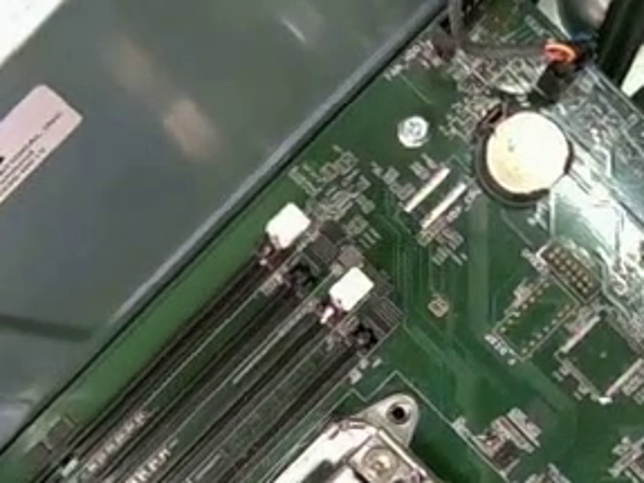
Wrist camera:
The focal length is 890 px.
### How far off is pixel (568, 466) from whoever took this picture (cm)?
Pixel (568, 466) sits about 21.3 cm away.

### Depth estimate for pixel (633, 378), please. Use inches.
It's 8.5 in away.

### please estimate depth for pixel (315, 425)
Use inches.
It's roughly 8.5 in from the lens.

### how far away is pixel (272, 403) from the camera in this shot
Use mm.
Roughly 215 mm.

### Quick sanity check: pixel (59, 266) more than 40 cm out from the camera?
No

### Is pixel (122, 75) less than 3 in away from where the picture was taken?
No

